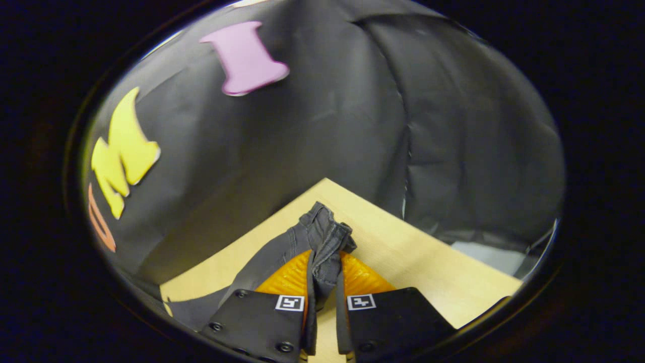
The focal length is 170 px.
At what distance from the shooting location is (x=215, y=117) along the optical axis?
0.882 feet

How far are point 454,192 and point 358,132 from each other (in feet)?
1.74

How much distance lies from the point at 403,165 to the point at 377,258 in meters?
0.53

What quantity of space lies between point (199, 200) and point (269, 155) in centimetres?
22.2

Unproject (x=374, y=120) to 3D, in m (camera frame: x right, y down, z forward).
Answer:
(0.160, -0.233, 0.455)

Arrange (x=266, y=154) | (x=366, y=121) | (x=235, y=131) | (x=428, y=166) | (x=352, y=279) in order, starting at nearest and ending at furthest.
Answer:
(x=352, y=279), (x=235, y=131), (x=266, y=154), (x=366, y=121), (x=428, y=166)

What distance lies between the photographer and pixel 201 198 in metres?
0.31

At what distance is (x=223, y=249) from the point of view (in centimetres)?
30.4

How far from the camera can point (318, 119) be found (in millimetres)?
396

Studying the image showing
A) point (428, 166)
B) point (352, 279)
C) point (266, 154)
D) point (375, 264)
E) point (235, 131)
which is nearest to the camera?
point (352, 279)

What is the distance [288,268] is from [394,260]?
0.455 feet

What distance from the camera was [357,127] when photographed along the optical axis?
0.45 m

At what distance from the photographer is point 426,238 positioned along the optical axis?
17.6cm

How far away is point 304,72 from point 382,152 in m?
0.37

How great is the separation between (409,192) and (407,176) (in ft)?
0.33

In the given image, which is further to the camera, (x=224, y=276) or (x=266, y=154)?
(x=266, y=154)

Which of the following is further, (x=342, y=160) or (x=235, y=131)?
(x=342, y=160)

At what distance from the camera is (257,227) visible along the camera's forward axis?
330 millimetres

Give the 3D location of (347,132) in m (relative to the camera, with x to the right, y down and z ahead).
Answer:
(0.071, -0.173, 0.442)

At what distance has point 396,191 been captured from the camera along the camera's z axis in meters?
0.66

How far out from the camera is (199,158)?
28.7 centimetres

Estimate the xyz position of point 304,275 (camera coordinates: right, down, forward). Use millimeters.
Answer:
(-12, 67, 91)

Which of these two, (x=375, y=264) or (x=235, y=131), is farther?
(x=235, y=131)
